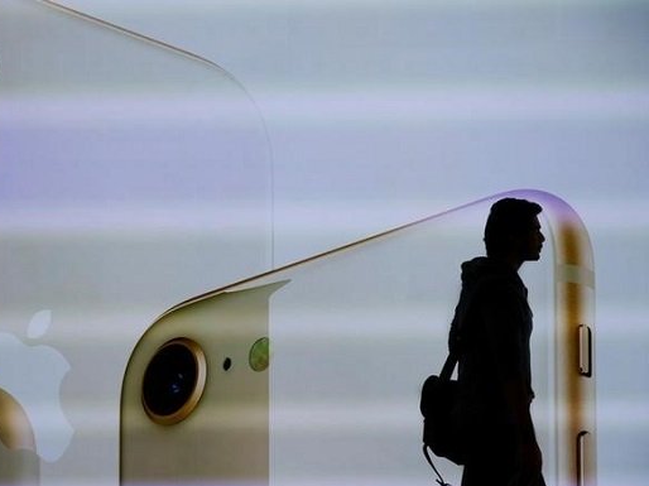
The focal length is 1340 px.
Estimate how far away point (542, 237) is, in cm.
499.9
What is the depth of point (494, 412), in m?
4.774
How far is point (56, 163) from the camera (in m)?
4.339
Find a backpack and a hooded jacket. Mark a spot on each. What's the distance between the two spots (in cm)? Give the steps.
Backpack: at (442, 418), depth: about 476.6 cm
Hooded jacket: at (490, 342), depth: about 477.7 cm
Gap in the image plane: about 31.9 cm
Depth gap = 477.7 - 476.6 = 1.1 cm
Straight-line distance = sqrt(gap in the image plane^2 + depth gap^2) = sqrt(31.9^2 + 1.1^2) = 31.9 cm
